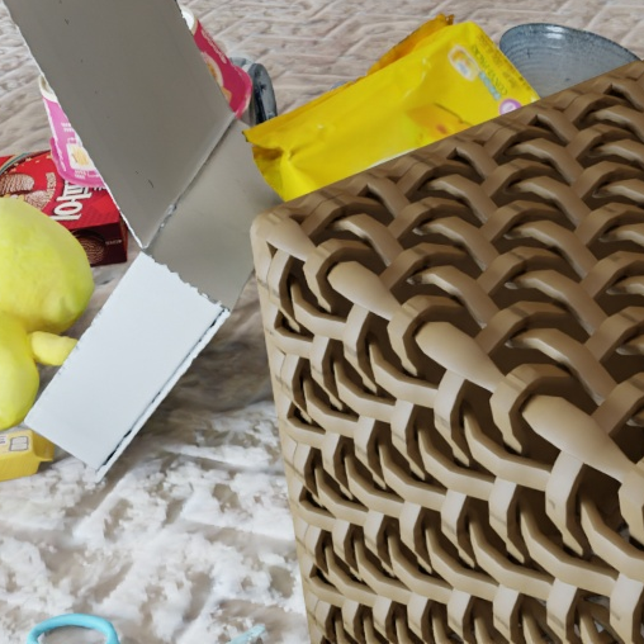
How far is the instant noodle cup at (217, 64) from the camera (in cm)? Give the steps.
Edges: (56, 171), (250, 74)
Real size ~ 17.8 cm
Size in the image = sqrt((250 - 56)**2 + (171 - 74)**2) = 217 px
Focal length ~ 1160 px
Depth = focal length * real size / size in the image = 1160 * 17.8 / 217 = 95.2 cm
